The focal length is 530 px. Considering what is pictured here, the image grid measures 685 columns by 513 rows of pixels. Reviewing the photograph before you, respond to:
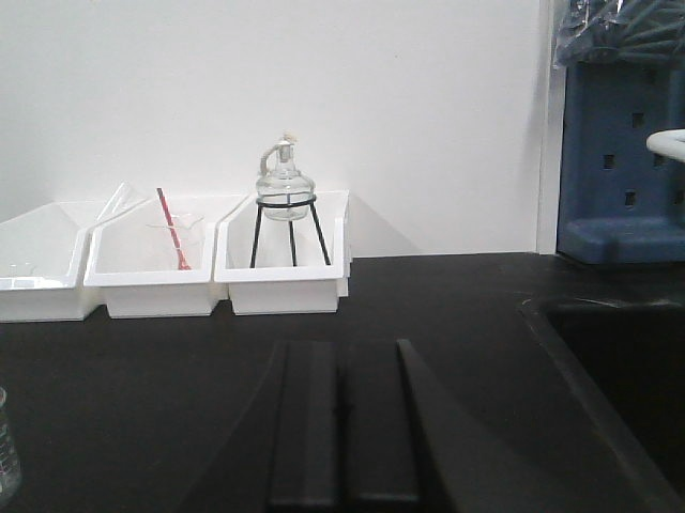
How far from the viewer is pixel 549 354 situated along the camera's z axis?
1.710ft

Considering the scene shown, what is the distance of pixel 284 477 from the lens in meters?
0.07

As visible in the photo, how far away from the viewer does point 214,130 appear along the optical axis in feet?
2.62

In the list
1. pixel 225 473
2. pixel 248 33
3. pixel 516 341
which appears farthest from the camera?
pixel 248 33

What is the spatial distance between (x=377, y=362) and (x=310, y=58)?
2.352 ft

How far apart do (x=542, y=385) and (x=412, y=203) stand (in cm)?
39.3

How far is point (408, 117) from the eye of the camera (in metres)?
0.78

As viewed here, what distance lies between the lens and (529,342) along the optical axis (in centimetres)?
54.7

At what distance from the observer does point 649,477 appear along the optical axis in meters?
0.36

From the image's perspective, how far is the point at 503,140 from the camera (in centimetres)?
77.9

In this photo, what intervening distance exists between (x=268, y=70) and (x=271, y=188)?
210mm

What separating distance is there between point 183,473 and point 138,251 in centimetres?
40.0

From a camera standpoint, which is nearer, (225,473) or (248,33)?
(225,473)

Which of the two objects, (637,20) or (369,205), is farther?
(369,205)

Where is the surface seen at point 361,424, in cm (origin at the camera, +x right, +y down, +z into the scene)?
(0.3, 3.0, 8.7)

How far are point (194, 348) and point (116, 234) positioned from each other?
0.21 m

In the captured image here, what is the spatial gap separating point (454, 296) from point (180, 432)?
0.37m

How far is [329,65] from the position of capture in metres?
0.76

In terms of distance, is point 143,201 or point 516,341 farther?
point 143,201

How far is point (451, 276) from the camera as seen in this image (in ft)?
2.42

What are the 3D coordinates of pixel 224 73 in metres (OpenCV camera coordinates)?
(-0.172, -0.242, 0.772)

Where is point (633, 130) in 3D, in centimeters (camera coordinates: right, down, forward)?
(39.8, -15.0, 73.3)

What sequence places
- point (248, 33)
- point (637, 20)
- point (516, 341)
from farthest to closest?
point (248, 33)
point (637, 20)
point (516, 341)
